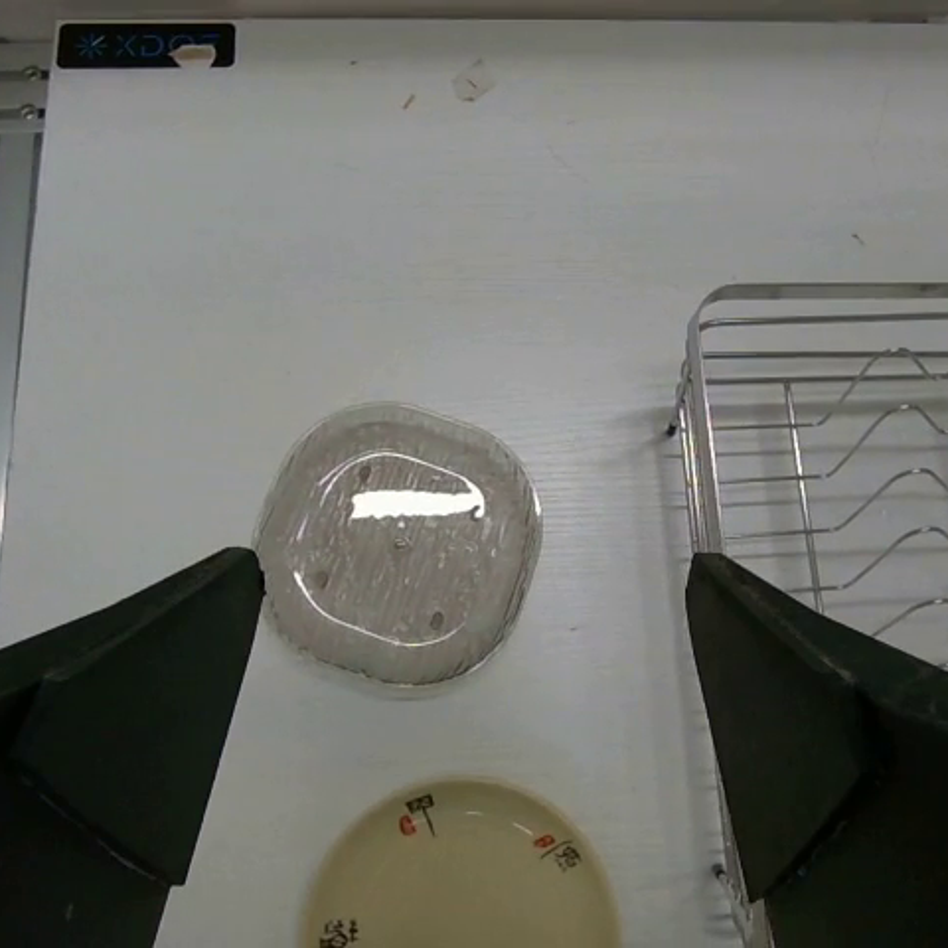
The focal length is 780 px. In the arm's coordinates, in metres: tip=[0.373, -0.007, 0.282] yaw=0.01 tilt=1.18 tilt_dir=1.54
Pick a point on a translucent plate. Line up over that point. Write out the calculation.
Translucent plate: at (399, 532)
Going straight down, the gripper lands at: (444, 659)
Error right in the picture ~ -0.025 m
Error up in the picture ~ 0.068 m
Picture right, in the arm's axes = (cos(yaw), sin(yaw)) = (cos(0.01), sin(0.01)) = (1.000, 0.010)
Picture up, in the arm's axes = (-sin(yaw), cos(yaw)) = (-0.010, 1.000)
Move = error right * picture right + error up * picture up = -0.025 * (1.000, 0.010) + 0.068 * (-0.010, 1.000) = (-0.026, 0.068) m
Target = tip + move = (0.373, -0.007) + (-0.026, 0.068) = (0.347, 0.061) m
Distance to move = sqrt((-0.026)**2 + 0.068**2) = 0.073 m
Lined up before moving (within 0.02 m)? 0.073 >= 0.02, so no
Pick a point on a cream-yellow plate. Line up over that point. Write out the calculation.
Cream-yellow plate: at (461, 864)
Going straight down, the gripper lands at: (444, 659)
Error right in the picture ~ 0.010 m
Error up in the picture ~ -0.099 m
Picture right, in the arm's axes = (cos(yaw), sin(yaw)) = (cos(0.01), sin(0.01)) = (1.000, 0.010)
Picture up, in the arm's axes = (-sin(yaw), cos(yaw)) = (-0.010, 1.000)
Move = error right * picture right + error up * picture up = 0.010 * (1.000, 0.010) + (-0.099) * (-0.010, 1.000) = (0.011, -0.099) m
Target = tip + move = (0.373, -0.007) + (0.011, -0.099) = (0.384, -0.106) m
Distance to move = sqrt(0.011**2 + (-0.099)**2) = 0.100 m
Lined up before moving (within 0.02 m)? 0.100 >= 0.02, so no
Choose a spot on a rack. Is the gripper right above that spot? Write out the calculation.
Rack: at (913, 453)
Going straight down, the gripper lands at: (444, 659)
Error right in the picture ~ 0.273 m
Error up in the picture ~ 0.119 m
Picture right, in the arm's axes = (cos(yaw), sin(yaw)) = (cos(0.01), sin(0.01)) = (1.000, 0.010)
Picture up, in the arm's axes = (-sin(yaw), cos(yaw)) = (-0.010, 1.000)
Move = error right * picture right + error up * picture up = 0.273 * (1.000, 0.010) + 0.119 * (-0.010, 1.000) = (0.272, 0.122) m
Target = tip + move = (0.373, -0.007) + (0.272, 0.122) = (0.645, 0.115) m
Distance to move = sqrt(0.272**2 + 0.122**2) = 0.298 m
Lined up (within 0.02 m)? 0.298 >= 0.02, so no
